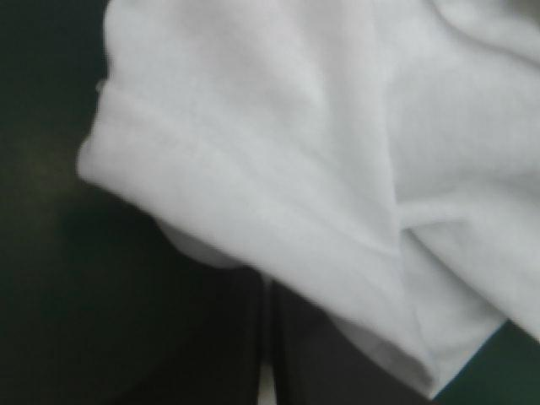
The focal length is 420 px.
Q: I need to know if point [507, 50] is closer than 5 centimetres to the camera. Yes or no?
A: no
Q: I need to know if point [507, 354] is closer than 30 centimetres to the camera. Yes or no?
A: yes
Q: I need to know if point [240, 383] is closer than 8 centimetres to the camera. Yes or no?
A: yes
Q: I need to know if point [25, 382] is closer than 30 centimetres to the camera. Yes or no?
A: yes
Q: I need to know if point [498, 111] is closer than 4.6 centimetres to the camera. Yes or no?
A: no
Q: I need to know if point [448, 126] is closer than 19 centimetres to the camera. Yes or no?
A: yes
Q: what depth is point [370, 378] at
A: The camera is 6.5 centimetres from point [370, 378].
